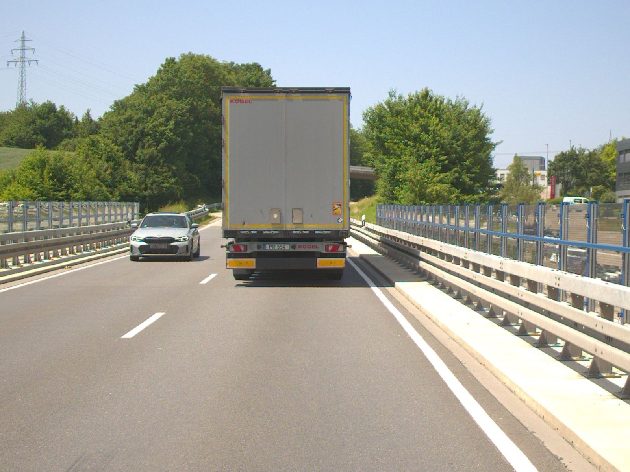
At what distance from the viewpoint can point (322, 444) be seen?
9095 millimetres

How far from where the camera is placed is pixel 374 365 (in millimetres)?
13543

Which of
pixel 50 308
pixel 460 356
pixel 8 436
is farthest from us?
pixel 50 308

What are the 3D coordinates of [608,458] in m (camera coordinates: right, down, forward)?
(1.78, 1.34, 8.18)

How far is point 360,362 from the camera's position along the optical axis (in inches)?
545

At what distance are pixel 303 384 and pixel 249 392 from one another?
2.80 feet

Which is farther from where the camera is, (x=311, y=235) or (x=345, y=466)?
(x=311, y=235)

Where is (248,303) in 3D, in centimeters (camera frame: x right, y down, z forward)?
(-109, 110, 2209)

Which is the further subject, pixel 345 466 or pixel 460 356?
pixel 460 356

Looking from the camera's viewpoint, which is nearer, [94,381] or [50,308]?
[94,381]

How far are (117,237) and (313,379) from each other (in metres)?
35.9

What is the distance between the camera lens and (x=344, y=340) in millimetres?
16266

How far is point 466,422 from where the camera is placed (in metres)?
10.1

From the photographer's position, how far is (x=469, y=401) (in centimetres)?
1104

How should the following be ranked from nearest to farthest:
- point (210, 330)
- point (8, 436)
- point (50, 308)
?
point (8, 436)
point (210, 330)
point (50, 308)

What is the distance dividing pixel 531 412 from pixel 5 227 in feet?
88.4

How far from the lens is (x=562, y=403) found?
1044 cm

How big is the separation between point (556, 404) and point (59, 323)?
31.5 feet

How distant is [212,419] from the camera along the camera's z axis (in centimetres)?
1015

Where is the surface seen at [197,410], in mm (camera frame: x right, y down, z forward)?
(-922, 1356, 10601)

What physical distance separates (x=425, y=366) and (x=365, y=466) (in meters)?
5.16

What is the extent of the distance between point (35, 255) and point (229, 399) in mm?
23950

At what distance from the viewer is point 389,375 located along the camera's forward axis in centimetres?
1282
